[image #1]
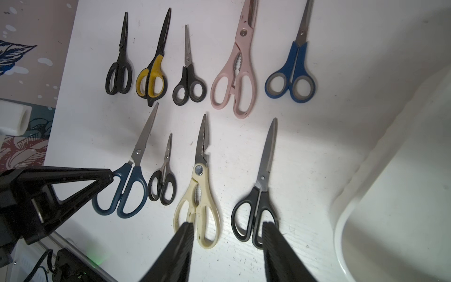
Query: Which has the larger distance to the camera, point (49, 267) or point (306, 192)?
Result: Point (49, 267)
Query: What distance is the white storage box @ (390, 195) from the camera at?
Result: Around 0.179m
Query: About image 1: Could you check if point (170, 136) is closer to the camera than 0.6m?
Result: Yep
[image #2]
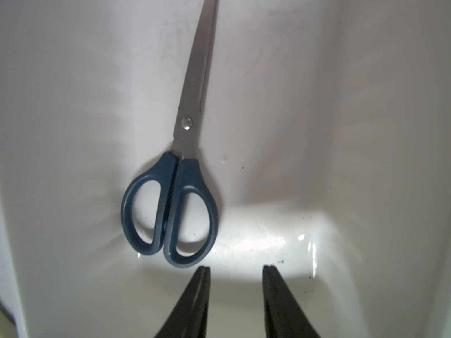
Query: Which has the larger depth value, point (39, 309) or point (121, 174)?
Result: Point (121, 174)
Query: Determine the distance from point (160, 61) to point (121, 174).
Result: Around 0.074m
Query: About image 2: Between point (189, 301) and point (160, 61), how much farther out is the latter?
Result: Around 0.049m
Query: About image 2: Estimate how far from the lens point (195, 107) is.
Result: Around 0.117m
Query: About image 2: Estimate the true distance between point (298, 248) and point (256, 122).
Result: Around 0.082m
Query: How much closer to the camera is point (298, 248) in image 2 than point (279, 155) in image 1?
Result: 0.100m
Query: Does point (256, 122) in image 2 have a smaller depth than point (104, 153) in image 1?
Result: Yep
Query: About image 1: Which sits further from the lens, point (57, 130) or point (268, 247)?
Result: Point (57, 130)
